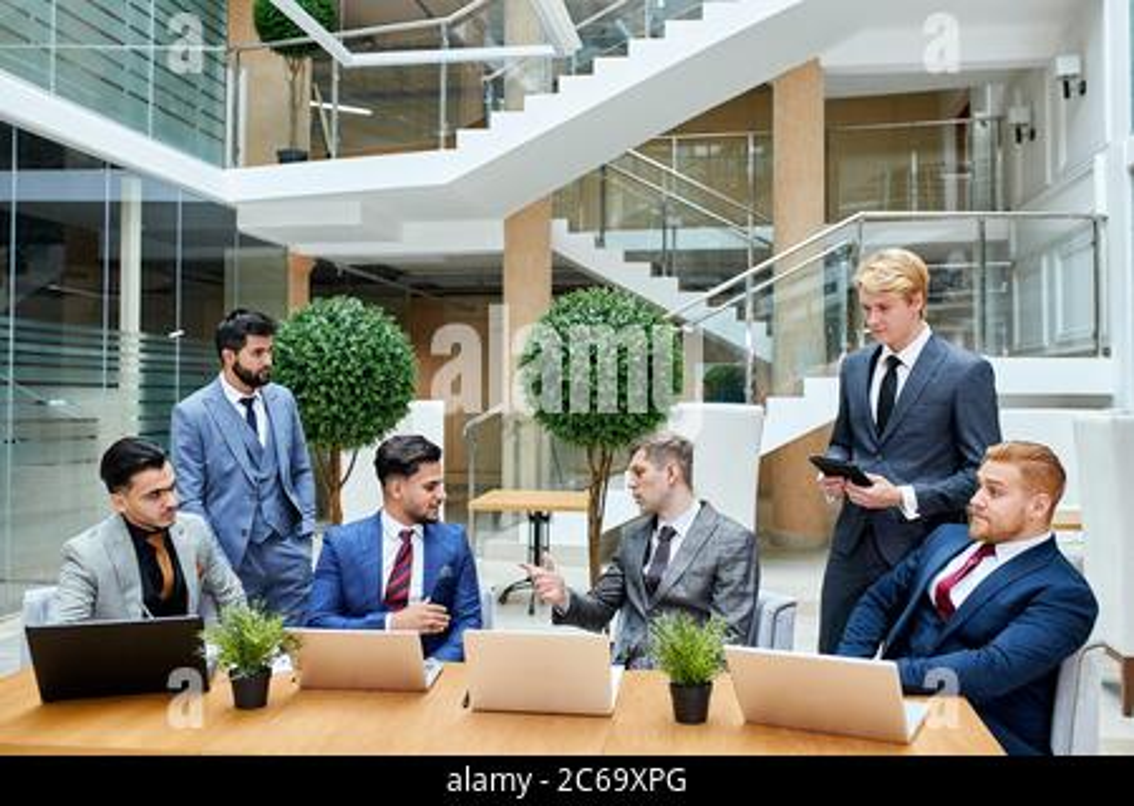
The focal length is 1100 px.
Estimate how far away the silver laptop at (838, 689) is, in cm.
161.2
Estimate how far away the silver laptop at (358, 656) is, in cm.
188.9
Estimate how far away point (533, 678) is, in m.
1.737
